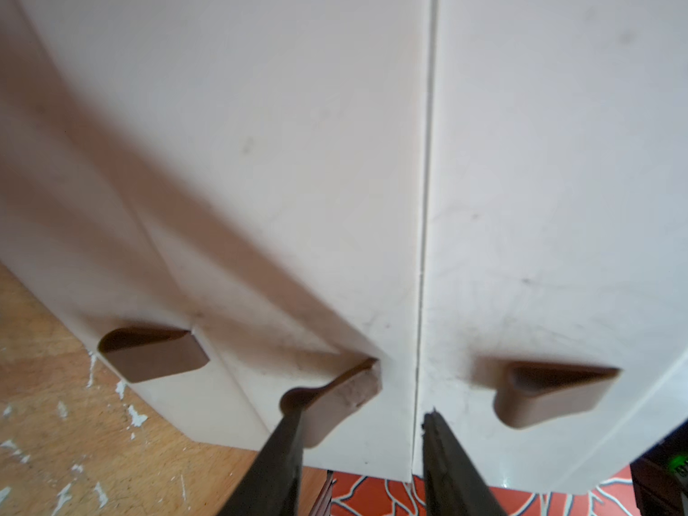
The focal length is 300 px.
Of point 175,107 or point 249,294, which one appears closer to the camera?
point 175,107

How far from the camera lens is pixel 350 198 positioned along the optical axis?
6.3 centimetres

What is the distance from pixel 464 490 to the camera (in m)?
0.063

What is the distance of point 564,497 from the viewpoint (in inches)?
21.06

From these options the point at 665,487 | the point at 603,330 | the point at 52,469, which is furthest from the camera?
the point at 665,487

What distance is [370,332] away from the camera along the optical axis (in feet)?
0.329

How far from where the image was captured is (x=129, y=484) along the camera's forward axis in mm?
174

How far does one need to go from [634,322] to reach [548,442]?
3.18 inches

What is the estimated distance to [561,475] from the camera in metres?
0.144

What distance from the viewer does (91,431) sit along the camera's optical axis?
154 millimetres

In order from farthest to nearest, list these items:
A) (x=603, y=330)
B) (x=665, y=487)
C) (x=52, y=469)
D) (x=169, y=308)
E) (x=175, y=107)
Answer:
(x=665, y=487), (x=52, y=469), (x=169, y=308), (x=603, y=330), (x=175, y=107)

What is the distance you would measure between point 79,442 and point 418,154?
7.56 inches

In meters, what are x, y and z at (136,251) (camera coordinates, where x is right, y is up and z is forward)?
(-0.064, 0.002, 0.098)

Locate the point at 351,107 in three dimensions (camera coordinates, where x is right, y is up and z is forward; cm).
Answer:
(0.1, 2.3, 5.0)

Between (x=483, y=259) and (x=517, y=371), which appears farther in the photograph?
(x=517, y=371)

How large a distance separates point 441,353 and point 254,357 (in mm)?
74

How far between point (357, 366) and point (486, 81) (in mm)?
87

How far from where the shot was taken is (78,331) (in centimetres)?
14.0

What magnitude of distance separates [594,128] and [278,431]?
9.3 cm

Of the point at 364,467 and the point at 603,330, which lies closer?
the point at 603,330

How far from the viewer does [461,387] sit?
110 mm

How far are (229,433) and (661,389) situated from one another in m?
0.207

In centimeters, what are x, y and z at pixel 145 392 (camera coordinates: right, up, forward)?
(-10.8, -6.9, 17.2)
